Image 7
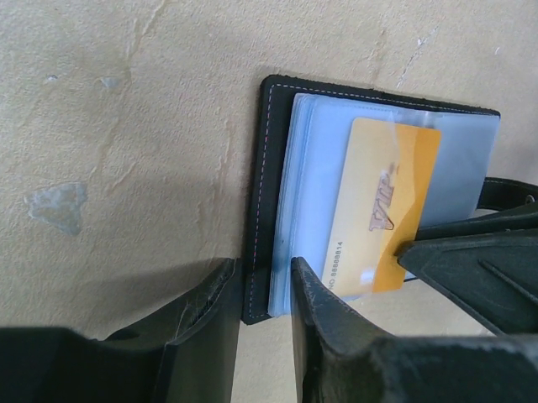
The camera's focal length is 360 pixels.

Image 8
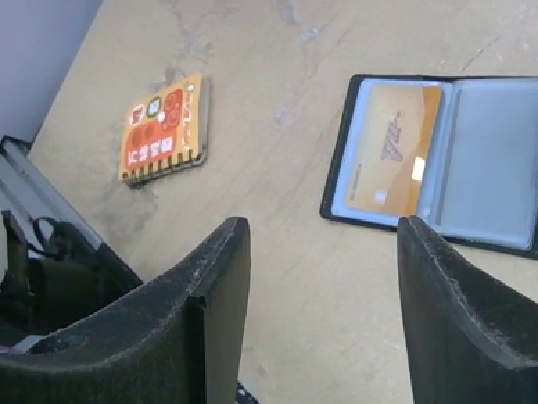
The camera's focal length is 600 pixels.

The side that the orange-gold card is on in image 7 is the right.
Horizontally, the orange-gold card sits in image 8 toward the right.
